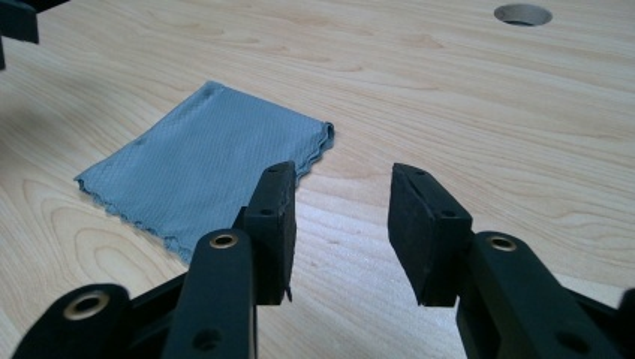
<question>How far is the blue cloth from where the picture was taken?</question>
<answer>8.2 inches</answer>
